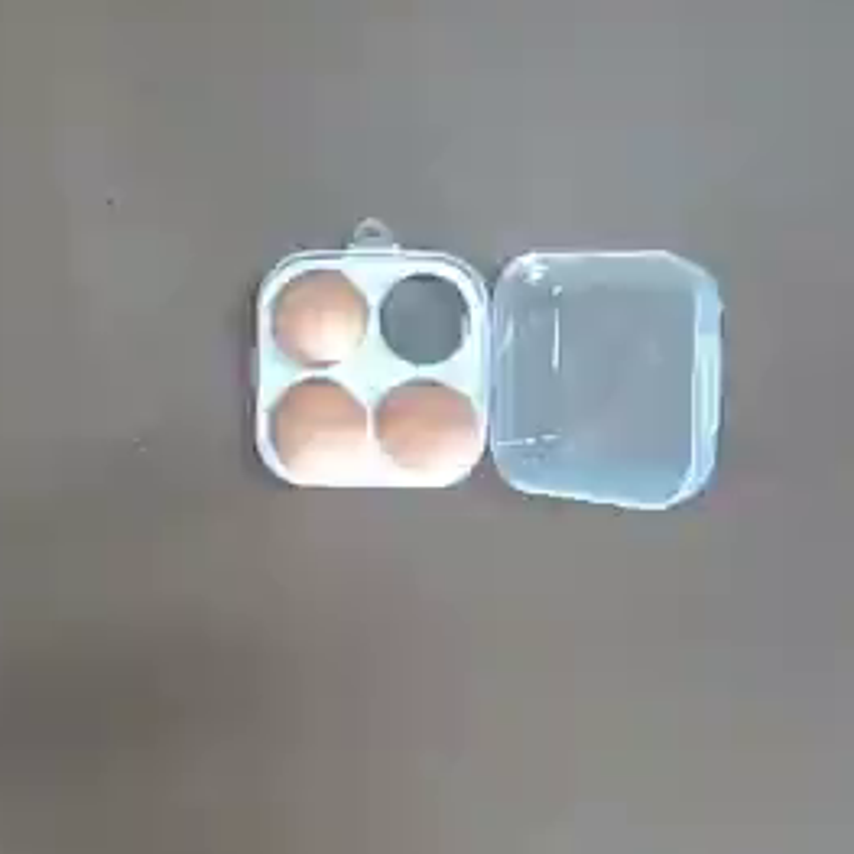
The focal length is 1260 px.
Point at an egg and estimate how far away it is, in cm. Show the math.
Location: (319, 316)
Edges: (319, 271), (319, 365)
Span in pixels = 365 − 271 = 94 px
Real span ≈ 4.1 cm
Depth = focal length × real span ÷ span in pixels = 1260 × 4.1 ÷ 94 = 55.0 cm
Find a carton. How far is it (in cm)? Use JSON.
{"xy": [485, 378], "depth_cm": 55.6}
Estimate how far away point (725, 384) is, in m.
0.580
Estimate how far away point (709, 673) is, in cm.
59.0
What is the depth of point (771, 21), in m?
0.567
